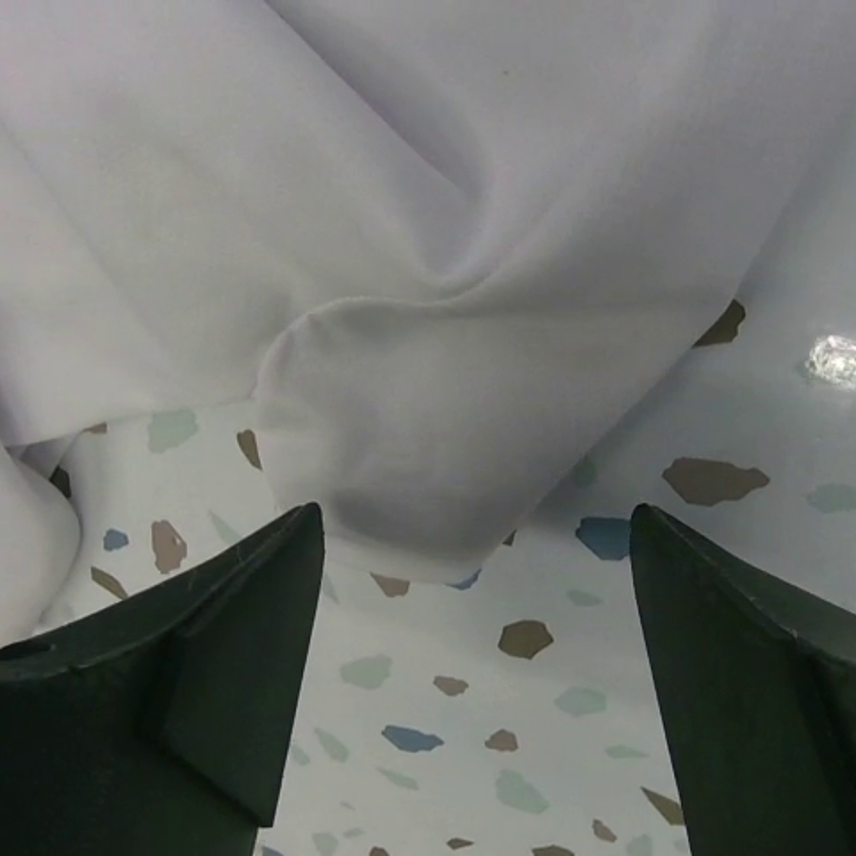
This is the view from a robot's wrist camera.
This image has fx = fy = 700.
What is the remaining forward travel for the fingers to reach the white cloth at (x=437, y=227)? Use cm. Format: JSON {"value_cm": 0.7}
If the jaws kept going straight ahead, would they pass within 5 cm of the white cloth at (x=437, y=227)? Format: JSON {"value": false}
